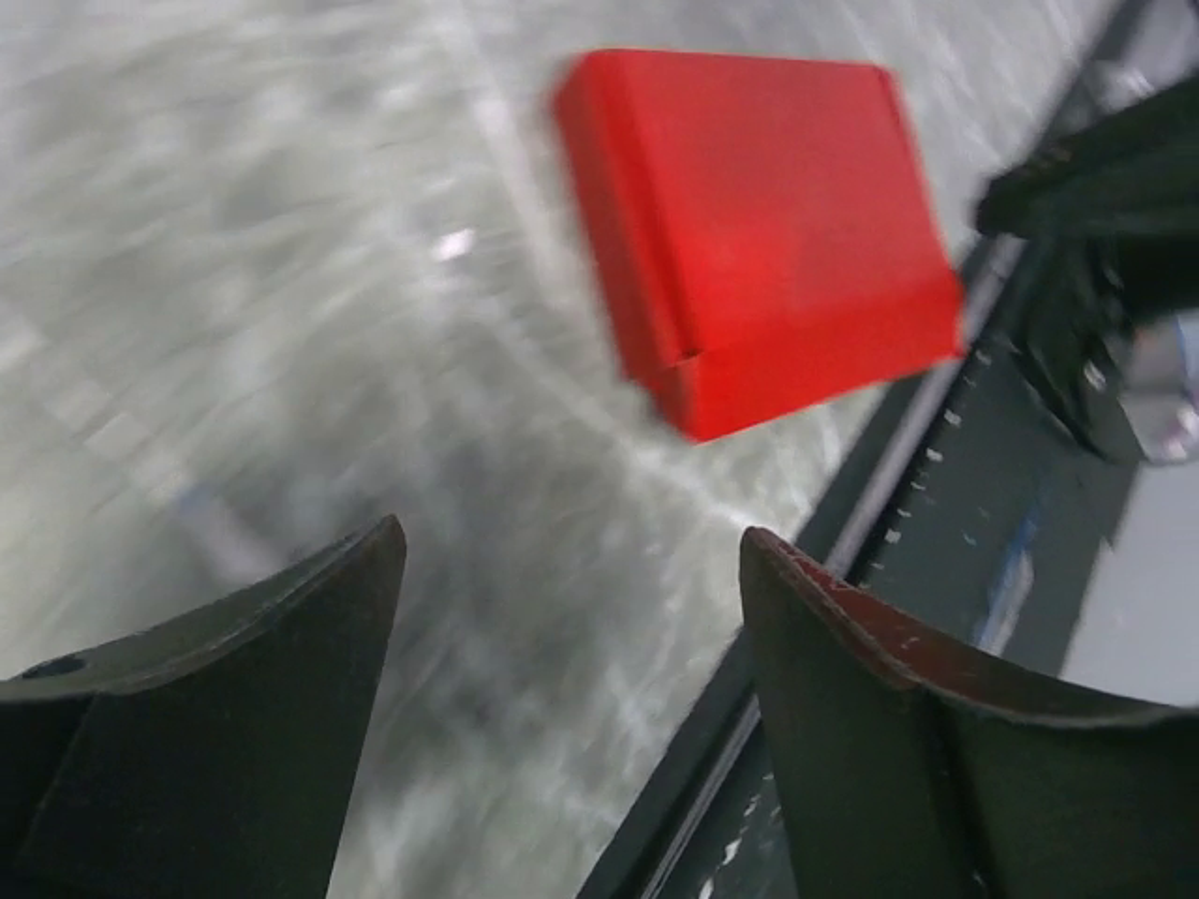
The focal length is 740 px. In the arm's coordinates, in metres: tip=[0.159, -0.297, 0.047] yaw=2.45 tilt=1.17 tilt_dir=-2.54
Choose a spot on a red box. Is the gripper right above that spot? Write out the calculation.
Red box: at (776, 276)
Spot straight below the gripper: (495, 551)
Offset right in the picture: about 0.065 m
Offset up in the picture: about 0.075 m
Picture right, in the arm's axes = (cos(yaw), sin(yaw)) = (cos(2.45), sin(2.45)) = (-0.770, 0.638)
Picture up, in the arm's axes = (-sin(yaw), cos(yaw)) = (-0.638, -0.770)
Move = offset right * picture right + offset up * picture up = 0.065 * (-0.770, 0.638) + 0.075 * (-0.638, -0.770) = (-0.098, -0.016) m
Target = tip + move = (0.159, -0.297) + (-0.098, -0.016) = (0.061, -0.313) m
Length of the move = sqrt((-0.098)^2 + (-0.016)^2) = 0.099 m
Lined up (within 0.02 m)? 0.099 >= 0.02, so no
